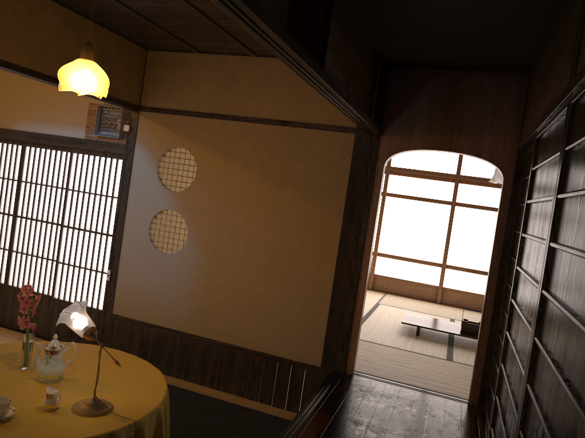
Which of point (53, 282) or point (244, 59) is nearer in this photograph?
point (244, 59)

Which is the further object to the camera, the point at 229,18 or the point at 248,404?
the point at 248,404

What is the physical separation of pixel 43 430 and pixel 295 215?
8.53ft

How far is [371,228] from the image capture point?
4187mm

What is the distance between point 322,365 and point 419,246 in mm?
8322

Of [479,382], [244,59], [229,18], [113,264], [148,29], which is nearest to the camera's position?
[229,18]

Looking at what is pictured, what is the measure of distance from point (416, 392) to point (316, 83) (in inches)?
108

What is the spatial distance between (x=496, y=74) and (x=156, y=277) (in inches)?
136

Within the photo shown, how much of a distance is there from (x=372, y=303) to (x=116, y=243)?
151 inches

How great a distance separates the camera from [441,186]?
477 inches

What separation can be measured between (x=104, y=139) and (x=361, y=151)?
8.49ft

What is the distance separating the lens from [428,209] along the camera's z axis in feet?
39.8

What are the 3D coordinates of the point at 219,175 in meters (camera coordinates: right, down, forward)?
(-0.67, -0.26, 4.63)

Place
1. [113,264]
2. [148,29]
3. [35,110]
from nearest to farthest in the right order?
[148,29], [113,264], [35,110]

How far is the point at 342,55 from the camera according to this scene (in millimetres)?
3065

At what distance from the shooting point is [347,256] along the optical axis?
4.24 m

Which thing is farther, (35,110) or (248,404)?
(35,110)

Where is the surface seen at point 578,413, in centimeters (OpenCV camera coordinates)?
(72, 52, 127)

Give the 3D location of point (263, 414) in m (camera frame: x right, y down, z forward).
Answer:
(-0.24, 1.76, 4.22)

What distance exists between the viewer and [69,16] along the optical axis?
393cm

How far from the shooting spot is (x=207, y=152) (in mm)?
4673

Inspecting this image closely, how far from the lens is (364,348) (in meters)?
5.04

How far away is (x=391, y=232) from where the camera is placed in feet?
40.4
